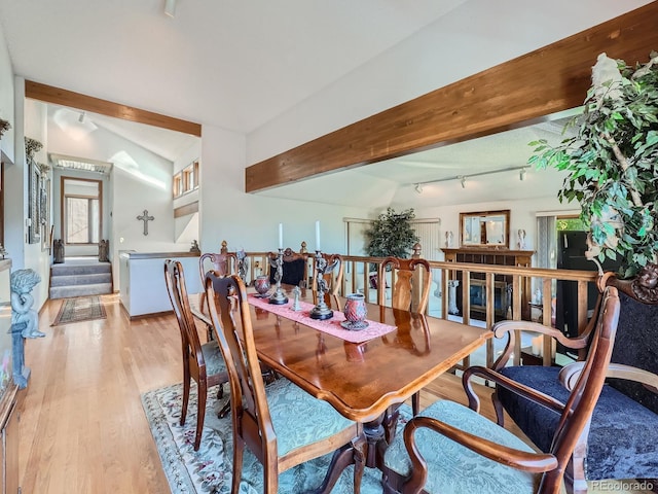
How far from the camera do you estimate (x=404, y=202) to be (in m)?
7.22

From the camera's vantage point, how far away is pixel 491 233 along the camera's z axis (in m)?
6.09

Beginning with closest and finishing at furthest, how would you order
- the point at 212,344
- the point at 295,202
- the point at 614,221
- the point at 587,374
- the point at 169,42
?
the point at 587,374
the point at 614,221
the point at 212,344
the point at 169,42
the point at 295,202

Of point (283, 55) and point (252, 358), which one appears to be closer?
point (252, 358)

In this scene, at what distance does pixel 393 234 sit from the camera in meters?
6.84

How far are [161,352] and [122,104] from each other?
10.7ft

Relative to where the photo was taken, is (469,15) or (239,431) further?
(469,15)

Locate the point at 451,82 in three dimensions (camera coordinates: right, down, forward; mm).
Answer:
(941, -1256, 2283)

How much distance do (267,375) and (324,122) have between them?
2756 mm

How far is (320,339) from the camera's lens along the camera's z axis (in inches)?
54.7

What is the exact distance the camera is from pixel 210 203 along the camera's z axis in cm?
463

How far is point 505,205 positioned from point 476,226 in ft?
2.26

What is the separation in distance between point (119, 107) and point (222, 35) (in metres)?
2.23

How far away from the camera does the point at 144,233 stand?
22.2ft

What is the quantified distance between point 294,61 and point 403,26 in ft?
3.71

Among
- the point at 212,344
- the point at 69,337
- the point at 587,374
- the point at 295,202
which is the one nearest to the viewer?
the point at 587,374

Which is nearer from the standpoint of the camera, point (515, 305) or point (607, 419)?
point (607, 419)

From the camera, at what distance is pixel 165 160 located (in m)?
6.88

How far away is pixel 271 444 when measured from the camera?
1028mm

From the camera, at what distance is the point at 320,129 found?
3.56 meters

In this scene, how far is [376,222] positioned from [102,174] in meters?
7.20

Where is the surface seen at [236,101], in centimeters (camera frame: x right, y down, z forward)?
(-120, -190, 389)

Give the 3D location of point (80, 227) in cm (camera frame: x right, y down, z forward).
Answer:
(-852, -65, 1023)
